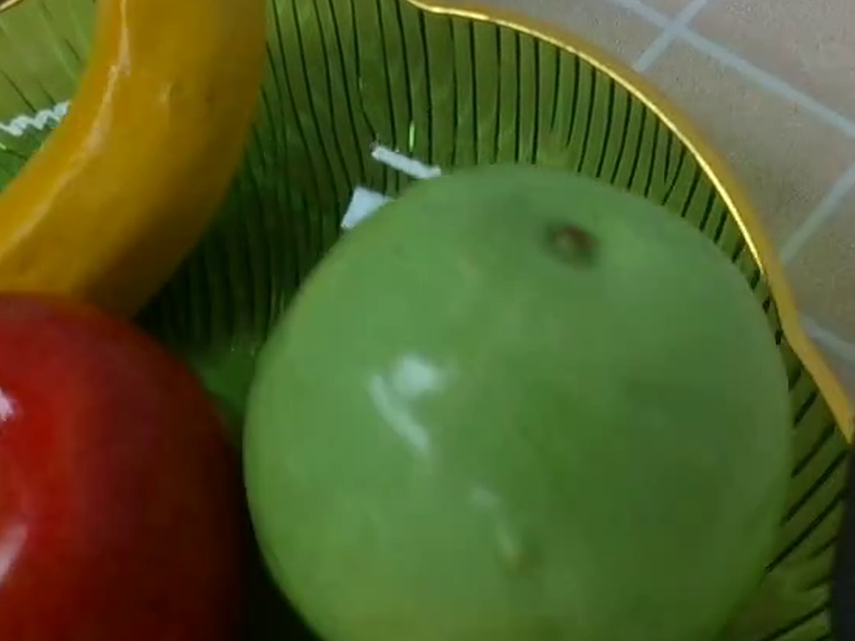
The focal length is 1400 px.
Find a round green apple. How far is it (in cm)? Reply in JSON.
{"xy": [514, 436], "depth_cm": 17.9}
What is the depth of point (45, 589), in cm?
20.1
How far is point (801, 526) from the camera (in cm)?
22.5
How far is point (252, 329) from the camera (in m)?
0.29
